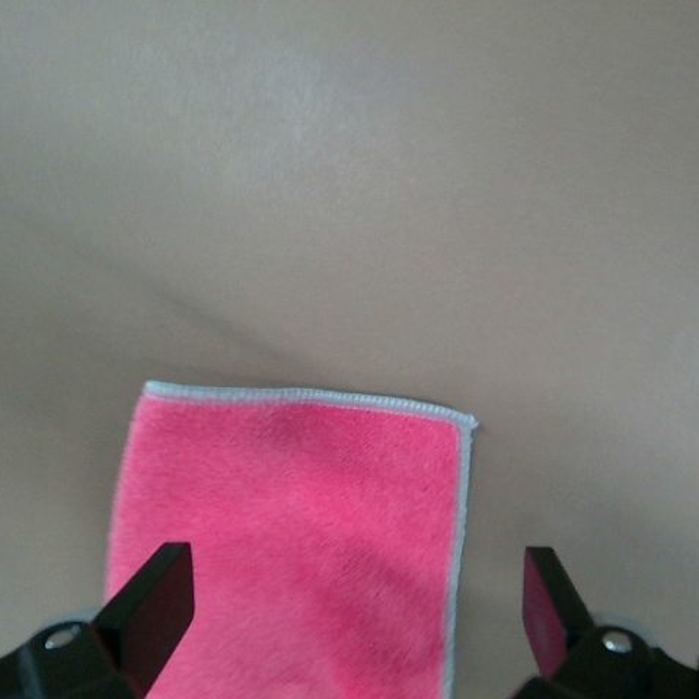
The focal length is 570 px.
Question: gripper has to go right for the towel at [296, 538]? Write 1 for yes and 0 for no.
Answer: 0

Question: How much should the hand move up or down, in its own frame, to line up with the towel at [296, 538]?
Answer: 0.023 m down

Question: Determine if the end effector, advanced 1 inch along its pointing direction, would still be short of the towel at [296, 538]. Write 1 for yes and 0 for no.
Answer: 1

